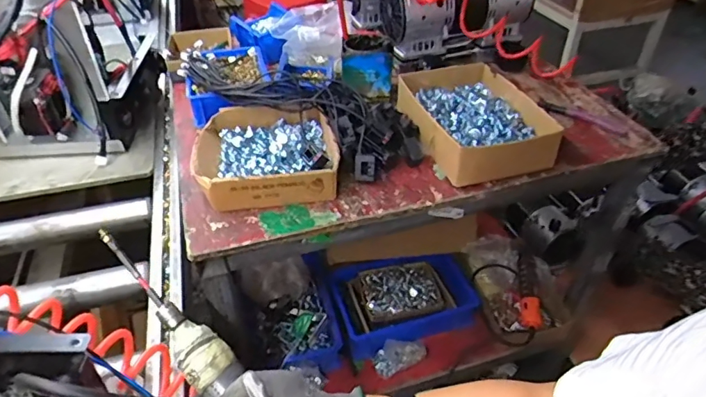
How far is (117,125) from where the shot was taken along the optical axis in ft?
2.770

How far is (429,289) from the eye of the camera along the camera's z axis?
1.116m

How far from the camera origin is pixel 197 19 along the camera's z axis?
8.302ft

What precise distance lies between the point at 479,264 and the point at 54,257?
0.907 meters

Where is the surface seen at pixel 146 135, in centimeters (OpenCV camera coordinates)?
(-37.5, -11.5, 90.4)

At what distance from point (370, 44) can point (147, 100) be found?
1.402 feet

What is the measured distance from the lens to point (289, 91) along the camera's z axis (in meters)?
0.776

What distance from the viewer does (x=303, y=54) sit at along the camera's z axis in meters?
1.001

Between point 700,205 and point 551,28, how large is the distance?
1.172 meters

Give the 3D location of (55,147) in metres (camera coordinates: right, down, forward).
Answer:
(-0.506, -0.087, 0.844)

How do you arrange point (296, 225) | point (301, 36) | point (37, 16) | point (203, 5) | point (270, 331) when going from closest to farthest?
point (296, 225), point (37, 16), point (301, 36), point (270, 331), point (203, 5)

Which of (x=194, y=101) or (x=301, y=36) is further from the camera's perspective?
(x=301, y=36)

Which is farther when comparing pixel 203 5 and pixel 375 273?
pixel 203 5

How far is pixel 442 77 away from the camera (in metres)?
0.888

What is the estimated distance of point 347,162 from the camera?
2.475 feet

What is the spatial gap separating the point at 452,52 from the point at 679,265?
653 mm

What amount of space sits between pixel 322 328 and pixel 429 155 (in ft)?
1.660

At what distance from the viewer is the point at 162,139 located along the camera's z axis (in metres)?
0.912

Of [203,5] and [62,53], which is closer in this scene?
[62,53]

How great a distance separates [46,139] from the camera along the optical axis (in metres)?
0.869

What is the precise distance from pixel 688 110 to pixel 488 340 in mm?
1026

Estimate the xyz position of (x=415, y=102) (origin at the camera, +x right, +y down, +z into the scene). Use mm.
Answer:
(99, -153, 787)

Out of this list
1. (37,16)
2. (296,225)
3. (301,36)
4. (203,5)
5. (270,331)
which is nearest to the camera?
(296,225)
